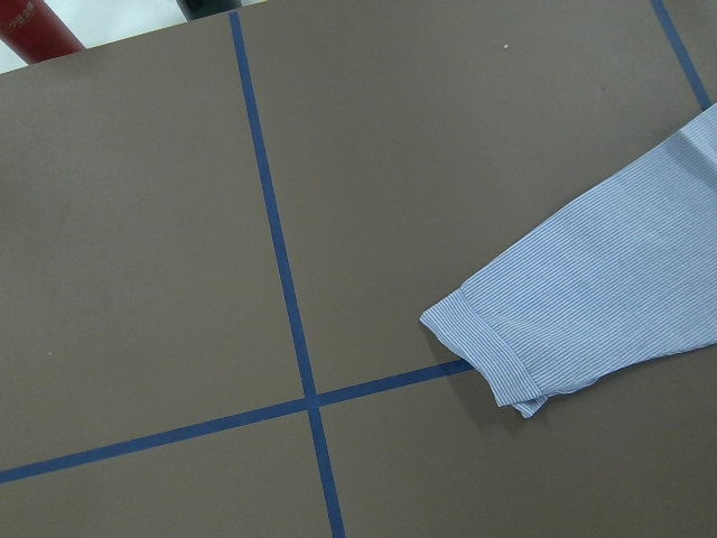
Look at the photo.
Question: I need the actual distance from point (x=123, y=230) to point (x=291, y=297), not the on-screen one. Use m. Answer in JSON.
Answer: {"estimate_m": 0.173}

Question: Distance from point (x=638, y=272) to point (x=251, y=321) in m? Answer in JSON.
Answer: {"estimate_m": 0.326}

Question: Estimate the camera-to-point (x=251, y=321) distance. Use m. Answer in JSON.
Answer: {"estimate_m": 0.450}

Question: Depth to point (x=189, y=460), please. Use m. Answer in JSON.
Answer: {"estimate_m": 0.426}

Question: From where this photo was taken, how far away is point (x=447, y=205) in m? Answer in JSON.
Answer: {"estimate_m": 0.461}

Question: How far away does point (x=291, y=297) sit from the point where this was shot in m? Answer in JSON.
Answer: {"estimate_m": 0.452}

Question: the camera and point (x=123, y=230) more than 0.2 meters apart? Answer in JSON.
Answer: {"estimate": true}

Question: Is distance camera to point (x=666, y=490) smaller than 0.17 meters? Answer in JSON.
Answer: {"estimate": false}

